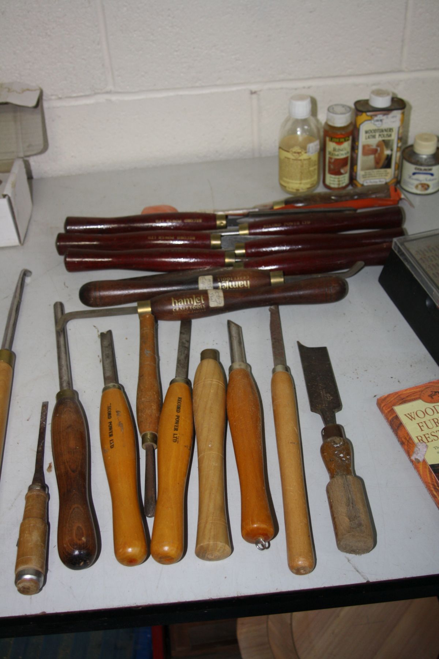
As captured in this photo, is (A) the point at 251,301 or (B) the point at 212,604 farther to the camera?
(A) the point at 251,301

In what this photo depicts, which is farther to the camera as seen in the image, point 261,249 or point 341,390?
point 261,249

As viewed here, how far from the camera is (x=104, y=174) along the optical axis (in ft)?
3.68

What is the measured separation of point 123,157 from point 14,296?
1.41 feet

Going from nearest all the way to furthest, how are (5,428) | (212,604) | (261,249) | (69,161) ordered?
1. (212,604)
2. (5,428)
3. (261,249)
4. (69,161)

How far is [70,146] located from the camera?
1.09 m

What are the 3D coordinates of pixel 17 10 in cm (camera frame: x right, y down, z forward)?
(-34, -53, 91)

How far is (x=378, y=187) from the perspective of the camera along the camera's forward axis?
960mm

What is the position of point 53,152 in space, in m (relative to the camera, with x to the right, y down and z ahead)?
(-0.33, -0.35, 1.09)

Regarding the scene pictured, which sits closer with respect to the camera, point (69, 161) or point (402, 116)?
point (402, 116)

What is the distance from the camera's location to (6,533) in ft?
1.86

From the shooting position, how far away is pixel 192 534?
1.83 feet

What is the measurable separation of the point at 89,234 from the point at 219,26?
0.44 m

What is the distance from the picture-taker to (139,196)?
3.44 feet

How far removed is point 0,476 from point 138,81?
0.75 meters

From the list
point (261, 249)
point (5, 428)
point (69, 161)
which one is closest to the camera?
point (5, 428)

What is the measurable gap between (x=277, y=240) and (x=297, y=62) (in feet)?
1.28

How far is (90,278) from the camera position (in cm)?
87

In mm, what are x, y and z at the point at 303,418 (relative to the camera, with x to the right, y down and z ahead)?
(101, 107, 659)

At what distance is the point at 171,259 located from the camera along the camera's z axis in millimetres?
830

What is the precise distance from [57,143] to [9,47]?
18 centimetres

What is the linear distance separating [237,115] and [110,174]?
0.93ft

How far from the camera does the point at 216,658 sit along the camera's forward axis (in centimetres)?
100
